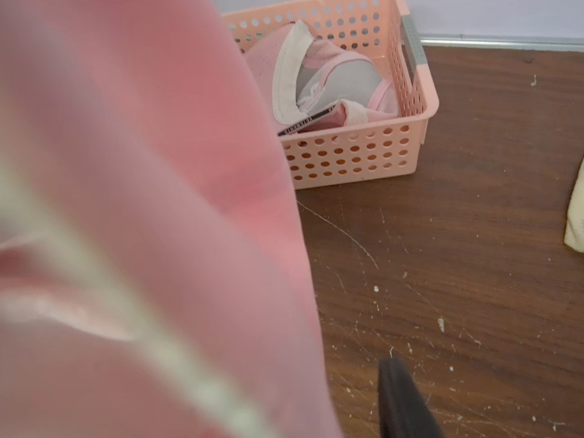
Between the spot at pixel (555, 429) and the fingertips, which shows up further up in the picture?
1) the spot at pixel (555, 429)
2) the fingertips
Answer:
2)
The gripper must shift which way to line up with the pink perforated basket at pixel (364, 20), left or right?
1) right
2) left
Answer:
1)
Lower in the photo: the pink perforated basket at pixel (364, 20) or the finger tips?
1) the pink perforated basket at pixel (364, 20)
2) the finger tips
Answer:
2)
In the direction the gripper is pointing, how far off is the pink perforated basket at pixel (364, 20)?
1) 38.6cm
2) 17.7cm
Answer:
1)
